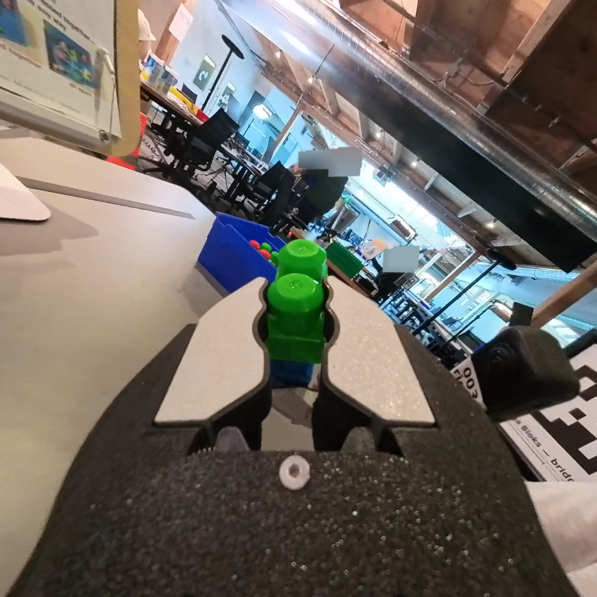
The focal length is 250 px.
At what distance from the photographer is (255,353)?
0.265 ft

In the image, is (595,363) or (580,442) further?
(595,363)

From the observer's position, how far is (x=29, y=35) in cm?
21.5

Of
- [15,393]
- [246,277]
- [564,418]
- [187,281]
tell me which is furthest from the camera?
[564,418]

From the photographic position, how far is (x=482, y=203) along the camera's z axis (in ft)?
12.254

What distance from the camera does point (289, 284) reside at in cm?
11.2

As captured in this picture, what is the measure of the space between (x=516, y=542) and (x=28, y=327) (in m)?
0.313

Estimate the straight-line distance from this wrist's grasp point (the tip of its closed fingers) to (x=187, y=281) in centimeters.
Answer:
32.8

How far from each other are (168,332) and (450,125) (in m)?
4.177

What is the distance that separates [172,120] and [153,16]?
154.78 inches

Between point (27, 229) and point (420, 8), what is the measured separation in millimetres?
4077

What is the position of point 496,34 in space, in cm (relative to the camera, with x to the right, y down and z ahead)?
(196.4, -262.3, 249.0)

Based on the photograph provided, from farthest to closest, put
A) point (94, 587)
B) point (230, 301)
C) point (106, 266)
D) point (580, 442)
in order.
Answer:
1. point (580, 442)
2. point (106, 266)
3. point (230, 301)
4. point (94, 587)

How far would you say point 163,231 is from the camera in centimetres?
48.7

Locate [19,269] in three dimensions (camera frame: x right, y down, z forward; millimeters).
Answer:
(-270, -28, 242)

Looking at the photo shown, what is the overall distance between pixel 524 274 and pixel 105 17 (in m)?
6.551

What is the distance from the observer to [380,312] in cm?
9.9

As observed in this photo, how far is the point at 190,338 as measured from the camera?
0.284 ft

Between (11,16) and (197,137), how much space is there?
2.871 meters

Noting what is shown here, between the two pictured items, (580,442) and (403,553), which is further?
(580,442)

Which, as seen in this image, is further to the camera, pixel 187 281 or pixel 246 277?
pixel 246 277

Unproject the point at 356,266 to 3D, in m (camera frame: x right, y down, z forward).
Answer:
(0.411, -0.227, 1.785)

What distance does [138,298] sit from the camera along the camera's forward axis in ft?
1.033

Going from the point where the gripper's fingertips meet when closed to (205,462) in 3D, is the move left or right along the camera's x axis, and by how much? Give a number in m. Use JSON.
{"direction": "left", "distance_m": 0.017}

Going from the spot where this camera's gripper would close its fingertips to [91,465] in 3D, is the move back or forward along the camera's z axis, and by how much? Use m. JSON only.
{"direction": "back", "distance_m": 0.090}

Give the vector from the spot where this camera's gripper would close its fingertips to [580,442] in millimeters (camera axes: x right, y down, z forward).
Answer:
(549, 288, 343)

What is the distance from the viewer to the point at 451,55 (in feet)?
9.714
